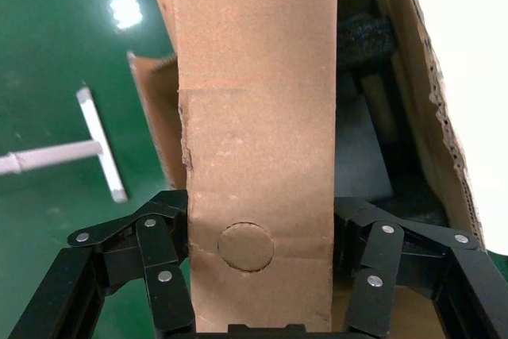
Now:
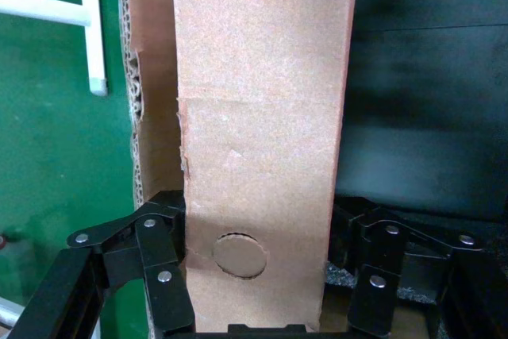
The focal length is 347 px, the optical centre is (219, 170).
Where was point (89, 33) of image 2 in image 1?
[102, 158]
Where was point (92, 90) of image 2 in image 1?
[115, 201]
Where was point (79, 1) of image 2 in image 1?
[90, 137]
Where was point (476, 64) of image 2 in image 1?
[340, 126]
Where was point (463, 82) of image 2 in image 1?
[338, 136]
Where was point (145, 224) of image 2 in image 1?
on the gripper
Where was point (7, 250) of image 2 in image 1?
out of view
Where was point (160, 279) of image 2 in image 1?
on the gripper
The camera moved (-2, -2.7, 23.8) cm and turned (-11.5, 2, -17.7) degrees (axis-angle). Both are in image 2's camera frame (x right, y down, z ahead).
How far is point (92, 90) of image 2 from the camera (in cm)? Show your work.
In image 1: (115, 201)
Lens distortion: small
With the camera's turn undone = (115, 201) rotated by (11.5, -2, 17.7) degrees = (107, 96)
Shift in x = 107 - 92 = 15 px
Pixels from centre = 107 - 219 = -112 px
Depth = (focal length * move right - pixels from centre * move ahead) / shift = (347 * (-2) - (-112) * 23.8) / 15 = (-694 - (-2665.6)) / 15 = 1971.6 / 15 = 131.4 cm
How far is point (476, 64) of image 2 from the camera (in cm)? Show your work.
In image 1: (340, 126)
Lens distortion: small
With the camera's turn undone = (340, 126) rotated by (11.5, -2, 17.7) degrees = (349, 93)
Shift in x = 349 - 476 = -127 px
Pixels from centre = 349 - 219 = 130 px
Depth = (focal length * move right - pixels from centre * move ahead) / shift = (347 * (-2) - 130 * 23.8) / (-127) = (-694 - 3094) / (-127) = -3788 / (-127) = 29.8 cm
